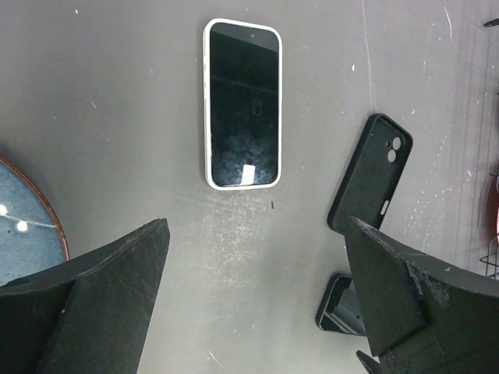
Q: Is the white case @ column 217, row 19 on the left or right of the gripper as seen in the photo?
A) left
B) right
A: A
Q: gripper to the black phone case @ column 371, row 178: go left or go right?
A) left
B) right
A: B
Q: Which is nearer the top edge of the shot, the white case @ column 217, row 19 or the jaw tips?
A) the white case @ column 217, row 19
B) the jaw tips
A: A
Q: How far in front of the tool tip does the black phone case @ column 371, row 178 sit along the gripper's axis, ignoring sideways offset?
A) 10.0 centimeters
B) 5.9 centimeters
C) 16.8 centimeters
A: C
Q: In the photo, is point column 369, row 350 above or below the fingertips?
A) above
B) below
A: B
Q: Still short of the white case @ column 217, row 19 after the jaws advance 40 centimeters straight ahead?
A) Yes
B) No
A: B
